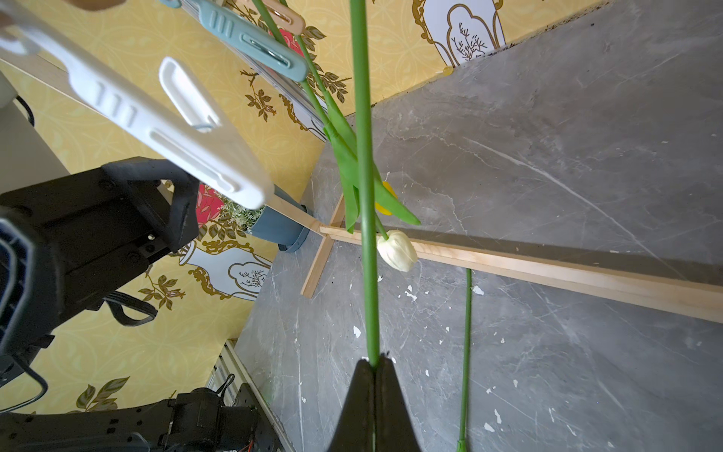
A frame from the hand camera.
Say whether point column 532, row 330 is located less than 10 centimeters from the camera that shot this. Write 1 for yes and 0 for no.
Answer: 0
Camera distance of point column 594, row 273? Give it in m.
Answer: 0.209 meters
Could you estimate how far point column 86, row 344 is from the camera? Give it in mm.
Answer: 568 millimeters
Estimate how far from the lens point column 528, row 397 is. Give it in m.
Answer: 0.241 meters
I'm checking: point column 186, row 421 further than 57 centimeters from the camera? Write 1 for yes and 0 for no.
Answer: 0
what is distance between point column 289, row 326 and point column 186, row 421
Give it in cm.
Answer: 20.8 centimeters
